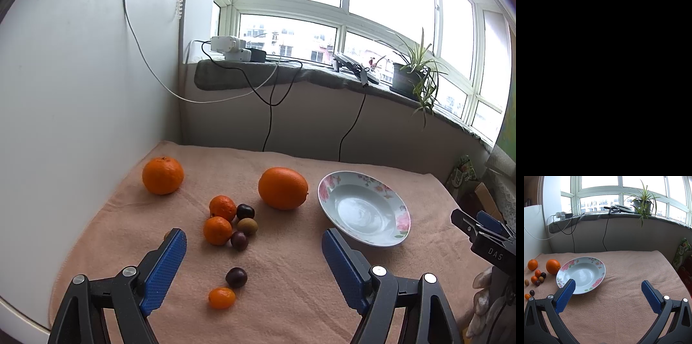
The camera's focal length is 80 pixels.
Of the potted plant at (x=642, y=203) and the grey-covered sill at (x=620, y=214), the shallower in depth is the potted plant.
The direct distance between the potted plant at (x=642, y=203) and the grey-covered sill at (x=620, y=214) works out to 16.1 cm.
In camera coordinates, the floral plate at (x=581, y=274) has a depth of 28.1 cm.
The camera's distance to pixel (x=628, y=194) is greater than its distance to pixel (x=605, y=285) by 62.4 cm.
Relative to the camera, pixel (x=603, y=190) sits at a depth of 82.2 cm.
